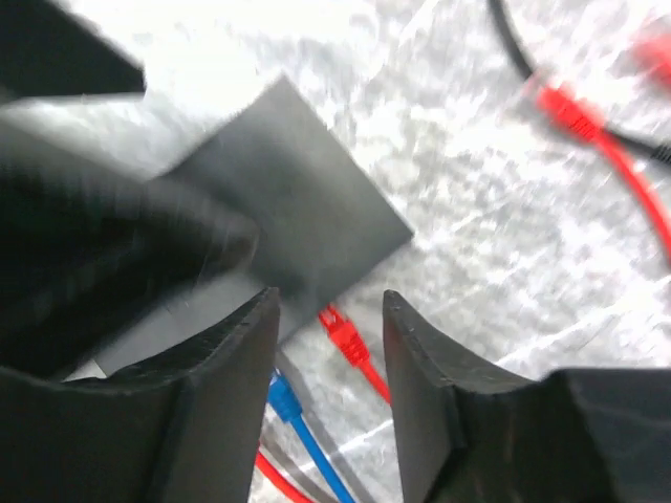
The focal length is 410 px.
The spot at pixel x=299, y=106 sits 20 cm from the camera.
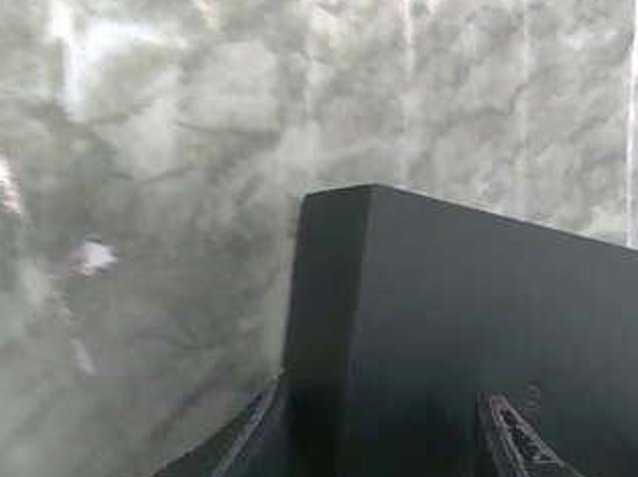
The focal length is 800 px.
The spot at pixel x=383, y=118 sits 17 cm from the camera.
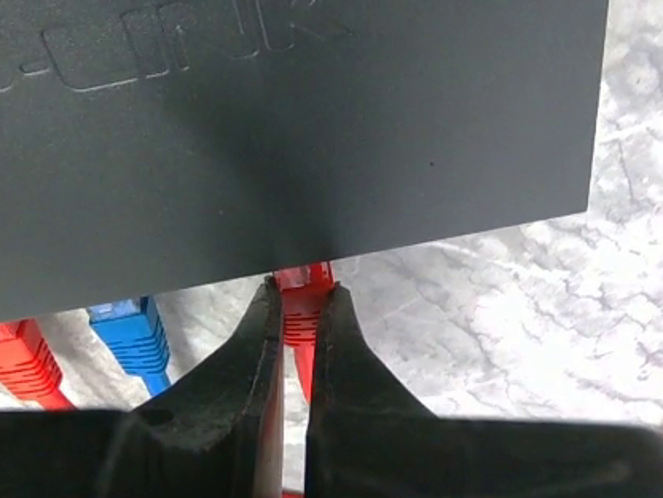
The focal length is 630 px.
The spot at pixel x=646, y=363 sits 19 cm from the camera.
